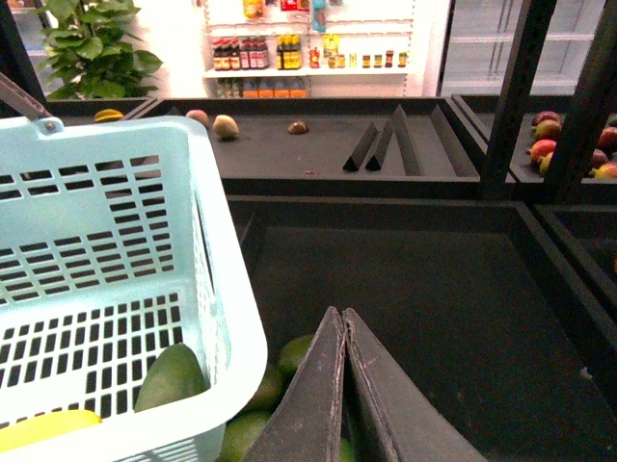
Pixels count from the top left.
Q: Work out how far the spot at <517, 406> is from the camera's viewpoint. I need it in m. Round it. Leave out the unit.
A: 0.51
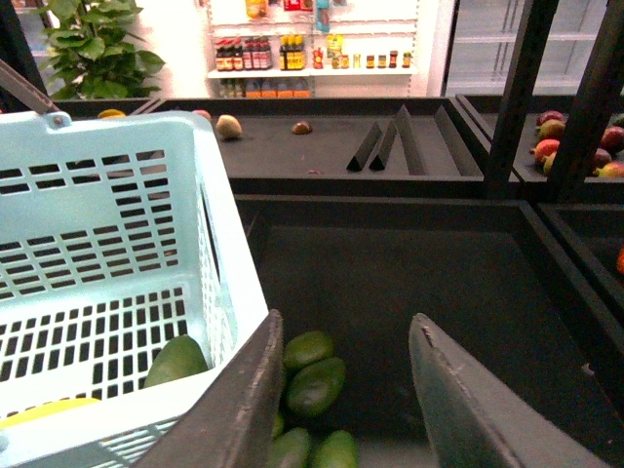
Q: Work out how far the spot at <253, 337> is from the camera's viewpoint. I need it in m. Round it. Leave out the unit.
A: 0.09
